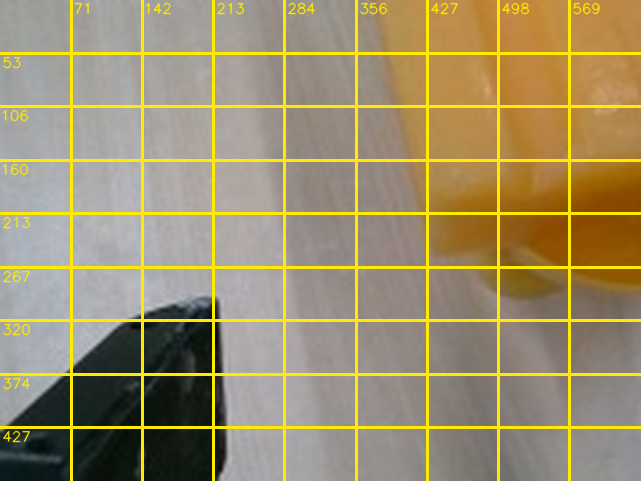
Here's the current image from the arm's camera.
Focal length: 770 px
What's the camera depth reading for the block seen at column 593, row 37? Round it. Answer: about 12 centimeters
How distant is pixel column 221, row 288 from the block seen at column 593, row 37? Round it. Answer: about 12 centimeters
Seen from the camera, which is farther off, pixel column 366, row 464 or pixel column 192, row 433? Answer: pixel column 366, row 464
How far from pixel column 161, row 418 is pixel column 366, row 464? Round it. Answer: about 11 centimeters
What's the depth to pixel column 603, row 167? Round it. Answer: about 11 centimeters
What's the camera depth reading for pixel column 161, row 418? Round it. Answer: about 8 centimeters
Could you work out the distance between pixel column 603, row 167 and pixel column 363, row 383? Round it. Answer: about 10 centimeters
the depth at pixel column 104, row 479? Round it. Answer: about 7 centimeters
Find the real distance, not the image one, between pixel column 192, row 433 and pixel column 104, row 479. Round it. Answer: about 2 centimeters
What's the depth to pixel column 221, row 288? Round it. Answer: about 21 centimeters
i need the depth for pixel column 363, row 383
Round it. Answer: about 19 centimeters
